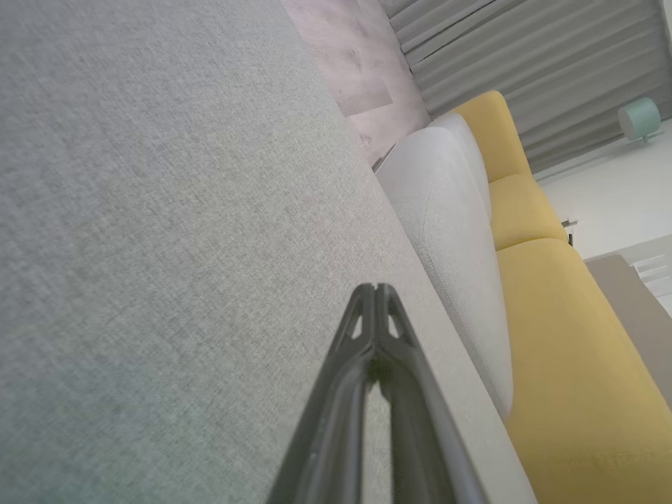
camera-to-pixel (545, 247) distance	142.5 cm
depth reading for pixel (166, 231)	13.8 cm
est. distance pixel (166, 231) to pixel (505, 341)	86.5 cm
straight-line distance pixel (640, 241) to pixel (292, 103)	202.7 cm
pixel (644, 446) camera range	60.3 cm
